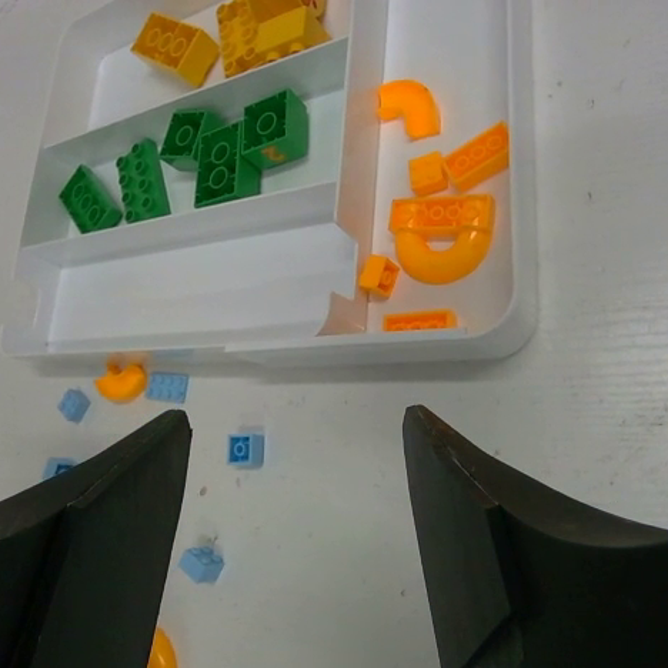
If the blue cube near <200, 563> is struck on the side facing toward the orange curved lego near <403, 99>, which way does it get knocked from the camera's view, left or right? Left
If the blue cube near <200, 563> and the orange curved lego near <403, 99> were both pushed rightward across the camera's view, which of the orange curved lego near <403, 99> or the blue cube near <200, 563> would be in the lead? The orange curved lego
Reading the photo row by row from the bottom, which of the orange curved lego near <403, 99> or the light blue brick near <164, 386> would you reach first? The light blue brick
